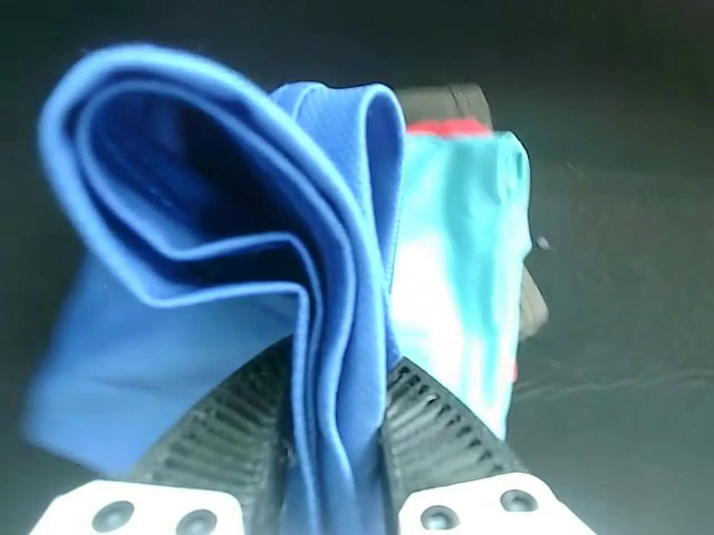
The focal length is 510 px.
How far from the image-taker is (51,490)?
24.5 centimetres

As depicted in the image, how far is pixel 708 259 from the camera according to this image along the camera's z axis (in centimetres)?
35.1

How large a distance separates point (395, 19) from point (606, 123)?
159 millimetres

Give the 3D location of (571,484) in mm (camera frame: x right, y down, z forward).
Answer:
(133, 135, 307)

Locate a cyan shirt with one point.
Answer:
[460, 282]

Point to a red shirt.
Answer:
[446, 128]

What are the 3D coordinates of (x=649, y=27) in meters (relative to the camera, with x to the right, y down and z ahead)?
(0.215, -0.167, 0.365)

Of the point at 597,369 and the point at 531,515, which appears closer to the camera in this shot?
the point at 531,515

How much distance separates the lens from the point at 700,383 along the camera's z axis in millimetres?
335

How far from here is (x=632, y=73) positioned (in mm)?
356

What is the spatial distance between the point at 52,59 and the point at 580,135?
0.319 meters

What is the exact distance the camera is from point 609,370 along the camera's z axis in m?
0.322

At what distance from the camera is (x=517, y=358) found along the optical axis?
1.014ft

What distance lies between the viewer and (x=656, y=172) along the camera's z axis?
0.350 m

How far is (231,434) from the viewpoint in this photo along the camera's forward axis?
0.307 feet

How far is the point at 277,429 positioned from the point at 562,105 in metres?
0.317

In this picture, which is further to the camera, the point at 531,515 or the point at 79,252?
the point at 79,252

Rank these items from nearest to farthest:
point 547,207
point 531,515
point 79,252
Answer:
point 531,515, point 79,252, point 547,207

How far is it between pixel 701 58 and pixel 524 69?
0.152 meters
